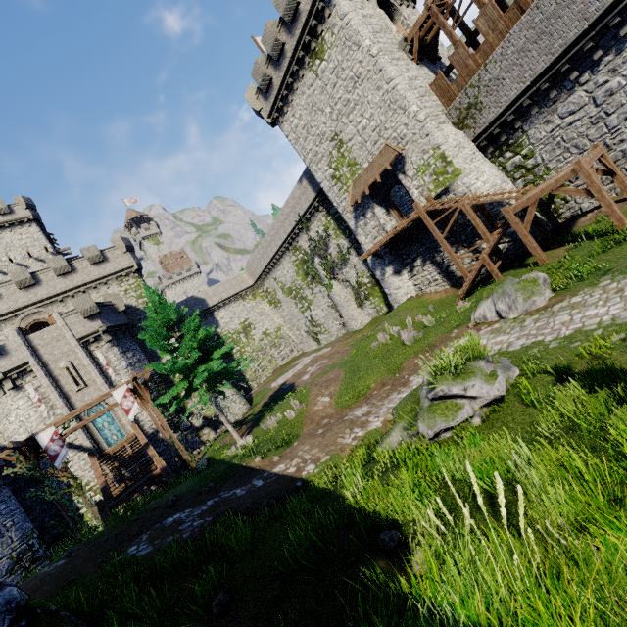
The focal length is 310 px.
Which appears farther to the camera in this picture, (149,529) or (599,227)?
(599,227)

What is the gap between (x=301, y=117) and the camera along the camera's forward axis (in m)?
25.0

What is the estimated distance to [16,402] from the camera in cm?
2383

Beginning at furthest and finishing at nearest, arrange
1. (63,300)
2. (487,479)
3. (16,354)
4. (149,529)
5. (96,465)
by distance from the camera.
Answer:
(63,300) > (16,354) > (96,465) > (149,529) > (487,479)

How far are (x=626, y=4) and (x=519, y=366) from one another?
15572mm

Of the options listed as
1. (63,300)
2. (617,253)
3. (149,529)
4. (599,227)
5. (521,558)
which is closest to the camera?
(521,558)

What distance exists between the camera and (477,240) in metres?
19.7

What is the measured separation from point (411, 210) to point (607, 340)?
24.1 m

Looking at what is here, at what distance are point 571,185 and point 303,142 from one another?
61.9 feet

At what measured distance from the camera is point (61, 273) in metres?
30.2

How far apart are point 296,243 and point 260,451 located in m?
27.4

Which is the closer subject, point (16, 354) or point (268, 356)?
point (16, 354)

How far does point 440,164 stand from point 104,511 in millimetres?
26543

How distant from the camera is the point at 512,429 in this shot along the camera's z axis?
6.67 metres

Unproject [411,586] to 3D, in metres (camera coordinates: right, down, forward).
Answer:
(1.06, 2.94, 3.38)

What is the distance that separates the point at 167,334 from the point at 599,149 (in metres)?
23.4

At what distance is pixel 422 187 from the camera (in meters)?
20.9

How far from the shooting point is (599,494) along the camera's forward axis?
3678 mm

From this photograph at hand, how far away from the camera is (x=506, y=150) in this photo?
18875mm

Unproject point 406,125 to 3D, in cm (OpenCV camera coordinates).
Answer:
(586, -1187, 1983)

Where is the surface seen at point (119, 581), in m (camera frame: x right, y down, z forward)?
(-4.05, 5.58, 6.52)

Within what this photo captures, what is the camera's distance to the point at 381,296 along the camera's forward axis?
1264 inches

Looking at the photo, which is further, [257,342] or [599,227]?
[257,342]
